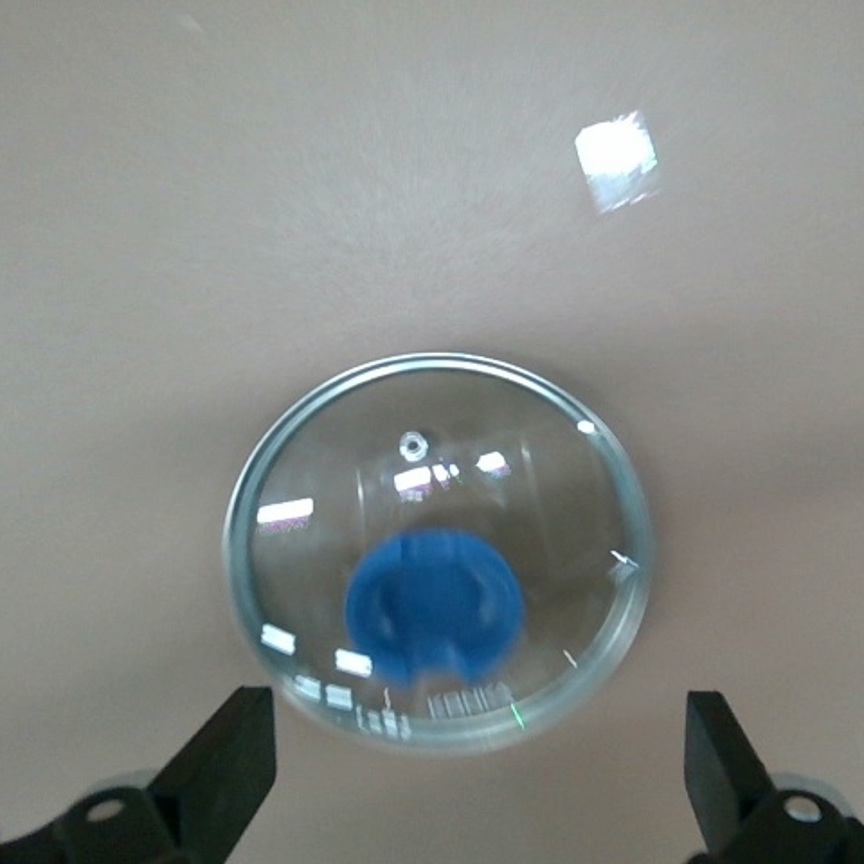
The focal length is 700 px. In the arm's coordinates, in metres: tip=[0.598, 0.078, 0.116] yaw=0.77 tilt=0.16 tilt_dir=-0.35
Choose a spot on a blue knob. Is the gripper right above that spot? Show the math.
Blue knob: pixel (432, 603)
Where the gripper would land: (481, 576)
Offset right in the picture ≈ -0.017 m
Offset up in the picture ≈ -0.009 m
Picture right, in the arm's axes = (cos(yaw), sin(yaw)) = (cos(0.77), sin(0.77)) = (0.718, 0.696)
Picture up, in the arm's axes = (-sin(yaw), cos(yaw)) = (-0.696, 0.718)
Move = offset right * picture right + offset up * picture up = -0.017 * (0.718, 0.696) + (-0.009) * (-0.696, 0.718) = (-0.006, -0.018) m
New position = tip + move = (0.598, 0.078) + (-0.006, -0.018) = (0.592, 0.060) m
Length of the move = sqrt((-0.006)^2 + (-0.018)^2) = 0.019 m
Lined up (within 0.02 m)? 0.019 < 0.02, so yes
